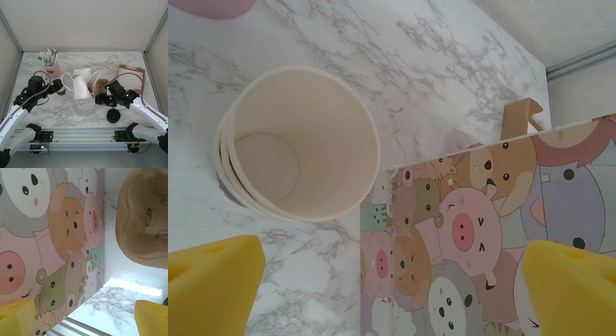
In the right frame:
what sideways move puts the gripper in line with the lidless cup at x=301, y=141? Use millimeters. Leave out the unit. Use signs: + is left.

81

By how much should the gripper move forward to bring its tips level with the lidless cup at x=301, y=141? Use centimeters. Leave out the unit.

14.5

